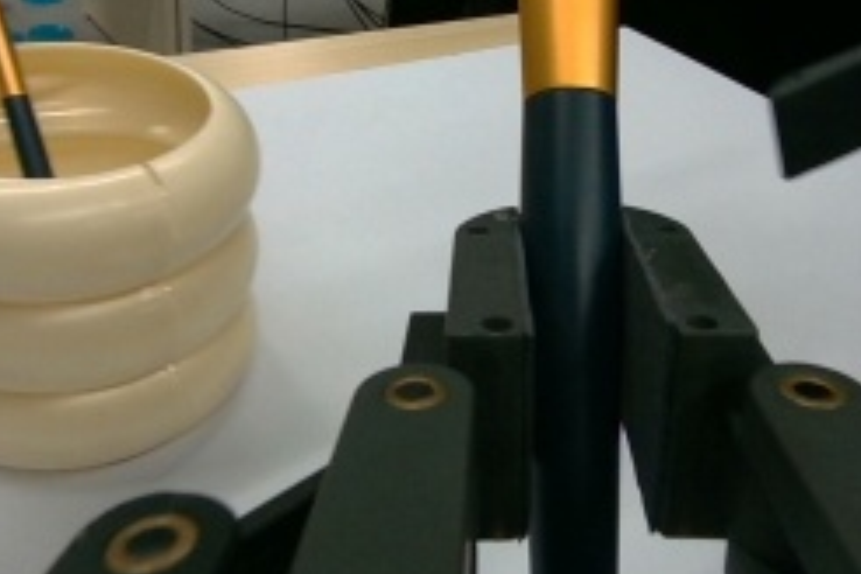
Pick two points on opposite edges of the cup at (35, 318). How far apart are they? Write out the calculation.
Actual size ~ 12.7 cm
Endpoints: (35, 43), (35, 467)
Size in pixels = 467 - 43 = 424 px
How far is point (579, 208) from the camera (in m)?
0.086
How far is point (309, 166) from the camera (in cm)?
38.9
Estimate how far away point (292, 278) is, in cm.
31.4
